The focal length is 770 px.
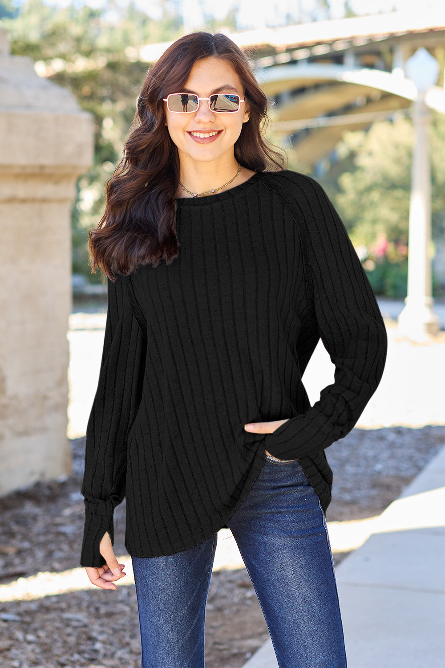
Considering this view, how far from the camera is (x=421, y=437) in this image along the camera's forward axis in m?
6.57

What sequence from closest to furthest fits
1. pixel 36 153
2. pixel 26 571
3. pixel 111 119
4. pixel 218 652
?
pixel 218 652
pixel 26 571
pixel 36 153
pixel 111 119

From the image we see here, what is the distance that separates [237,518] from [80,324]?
42.8 feet

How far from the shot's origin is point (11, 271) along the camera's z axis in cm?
455

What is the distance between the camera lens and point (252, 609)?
3520mm

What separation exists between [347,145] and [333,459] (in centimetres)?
3301

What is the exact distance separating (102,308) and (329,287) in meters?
15.9

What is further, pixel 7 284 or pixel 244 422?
pixel 7 284

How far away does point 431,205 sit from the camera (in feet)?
67.7

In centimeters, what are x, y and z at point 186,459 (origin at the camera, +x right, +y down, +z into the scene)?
(-8, 28, 171)

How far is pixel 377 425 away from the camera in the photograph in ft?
23.1

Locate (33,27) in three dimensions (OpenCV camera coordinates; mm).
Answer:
(-12513, -20217, 51156)

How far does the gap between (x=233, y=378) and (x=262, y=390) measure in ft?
0.22

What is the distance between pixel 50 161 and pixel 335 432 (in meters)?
3.38

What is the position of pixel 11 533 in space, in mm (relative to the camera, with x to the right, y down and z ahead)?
(-1132, 1073, 4160)

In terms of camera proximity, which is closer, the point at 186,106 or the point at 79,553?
the point at 186,106

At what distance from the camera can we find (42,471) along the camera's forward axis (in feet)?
16.0

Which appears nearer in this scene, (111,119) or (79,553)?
(79,553)

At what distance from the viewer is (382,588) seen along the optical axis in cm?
353

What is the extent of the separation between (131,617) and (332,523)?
1.59 meters

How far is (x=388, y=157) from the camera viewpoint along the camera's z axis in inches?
869

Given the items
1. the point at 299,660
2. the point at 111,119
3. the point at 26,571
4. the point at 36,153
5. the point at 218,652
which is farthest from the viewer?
the point at 111,119

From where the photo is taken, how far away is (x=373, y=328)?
166cm
